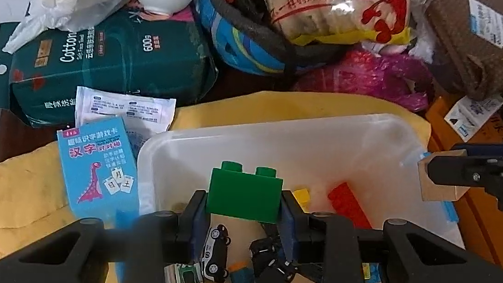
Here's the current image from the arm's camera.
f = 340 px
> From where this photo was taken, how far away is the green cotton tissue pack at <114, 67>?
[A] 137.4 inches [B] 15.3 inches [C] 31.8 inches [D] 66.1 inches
B
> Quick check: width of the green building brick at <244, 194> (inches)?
0.8 inches
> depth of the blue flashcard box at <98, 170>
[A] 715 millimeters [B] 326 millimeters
B
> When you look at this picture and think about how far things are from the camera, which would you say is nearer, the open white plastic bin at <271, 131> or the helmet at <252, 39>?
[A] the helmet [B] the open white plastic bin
B
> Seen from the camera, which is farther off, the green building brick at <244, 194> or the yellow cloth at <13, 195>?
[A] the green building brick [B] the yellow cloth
B
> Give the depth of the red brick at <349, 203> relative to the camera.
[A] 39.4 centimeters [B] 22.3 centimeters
A
